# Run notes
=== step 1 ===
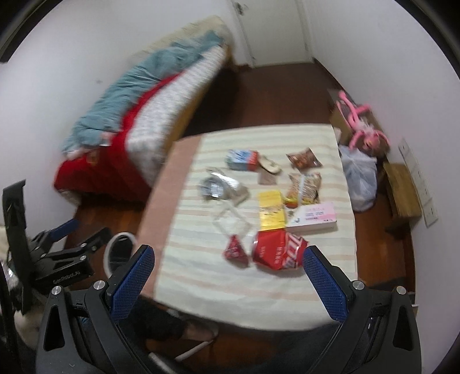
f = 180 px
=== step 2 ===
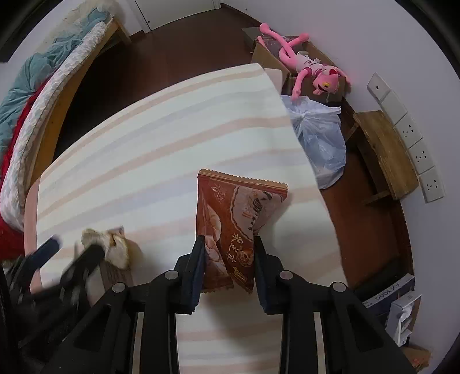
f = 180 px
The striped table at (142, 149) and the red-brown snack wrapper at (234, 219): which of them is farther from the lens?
The striped table.
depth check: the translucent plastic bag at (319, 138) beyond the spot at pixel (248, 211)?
Yes.
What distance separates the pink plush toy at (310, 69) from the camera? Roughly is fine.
Around 45 cm.
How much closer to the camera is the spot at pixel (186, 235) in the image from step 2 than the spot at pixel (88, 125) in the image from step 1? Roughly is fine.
59 cm.
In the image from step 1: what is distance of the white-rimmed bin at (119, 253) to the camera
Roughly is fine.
Around 75 cm.
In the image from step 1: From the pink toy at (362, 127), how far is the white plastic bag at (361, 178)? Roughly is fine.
Around 31 cm.
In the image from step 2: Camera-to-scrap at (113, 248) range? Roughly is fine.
Around 14 cm.
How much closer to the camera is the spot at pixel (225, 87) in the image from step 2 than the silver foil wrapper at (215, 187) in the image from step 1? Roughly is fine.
28 cm.
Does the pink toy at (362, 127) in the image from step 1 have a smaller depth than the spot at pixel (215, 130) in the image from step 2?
No.
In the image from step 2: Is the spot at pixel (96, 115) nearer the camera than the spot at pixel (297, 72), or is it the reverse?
The spot at pixel (297, 72).
